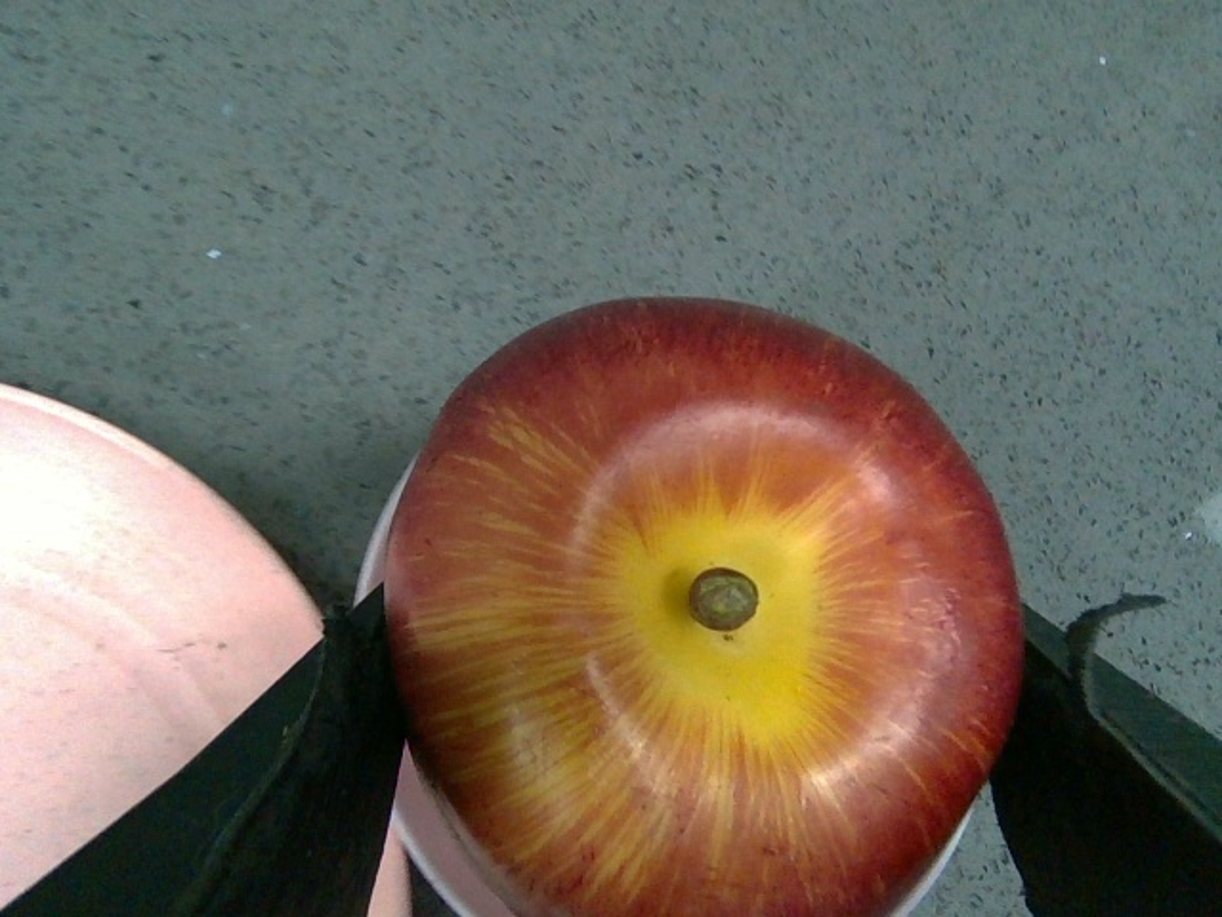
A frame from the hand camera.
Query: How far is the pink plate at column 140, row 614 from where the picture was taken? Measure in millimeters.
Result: about 157 mm
